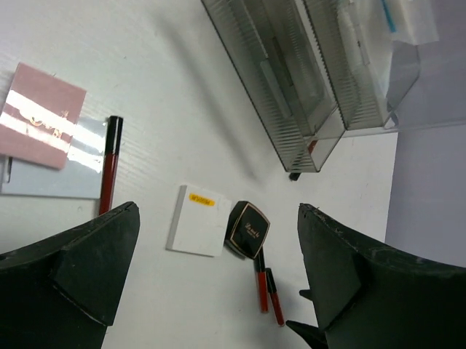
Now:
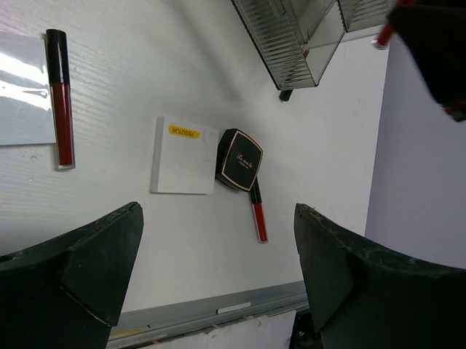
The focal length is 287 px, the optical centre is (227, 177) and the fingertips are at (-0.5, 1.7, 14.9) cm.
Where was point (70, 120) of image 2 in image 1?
[114, 180]
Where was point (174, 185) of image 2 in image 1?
[187, 245]
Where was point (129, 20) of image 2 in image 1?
[170, 111]
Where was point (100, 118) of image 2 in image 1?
[135, 182]
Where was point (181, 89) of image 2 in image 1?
[204, 165]
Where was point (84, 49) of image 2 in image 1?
[134, 129]
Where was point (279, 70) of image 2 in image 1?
[287, 156]
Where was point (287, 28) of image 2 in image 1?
[294, 126]
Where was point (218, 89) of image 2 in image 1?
[235, 168]
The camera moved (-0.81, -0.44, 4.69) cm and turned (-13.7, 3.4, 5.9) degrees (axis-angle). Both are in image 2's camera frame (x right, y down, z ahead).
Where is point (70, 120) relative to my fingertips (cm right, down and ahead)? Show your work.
Same point in image 1: (114, 180)
Lens distortion: small
Corrected for the turn = (114, 180) rotated by (13.7, -3.4, -5.9) degrees = (88, 123)
Parallax in x = 88 − 70 = 18 px
Pixels from centre = 88 − 227 = -139 px
Depth = (focal length × move right − pixels from centre × move ahead) / parallax = (287 × (-0.81) − (-139) × 4.69) / 18 = (-232.47 − (-651.91)) / 18 = 419.44 / 18 = 23.3 cm
Right of the camera ≈ -12.9 cm
Down from the camera ≈ -4.7 cm
From the fingertips = (right, down, depth) − fingertips = (-12.9, -4.7, 23.3) − (-0.5, 1.7, 14.9) = (-12.4, -6.4, 8.4) cm
Between the fingers? no
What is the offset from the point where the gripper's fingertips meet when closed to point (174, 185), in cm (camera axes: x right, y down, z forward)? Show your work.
Same point in image 1: (187, 245)
Lens distortion: small
Corrected for the turn = (187, 245) rotated by (13.7, -3.4, -5.9) degrees = (174, 180)
Parallax in y = 180 − 185 = -5 px, too small to triangulate
Estimated depth ≈ 29.7 cm
Right of the camera = (x − centre x) × depth / focal length = (174 − 227) × 29.7 / 287 = -5.5 cm
Down from the camera = (y − centre y) × depth / focal length = (185 − 177) × 29.7 / 287 = 0.8 cm
From the fingertips = (right, down, depth) − fingertips = (-5.5, 0.8, 29.7) − (-0.5, 1.7, 14.9) = (-5.0, -0.9, 14.8) cm
Between the fingers? no
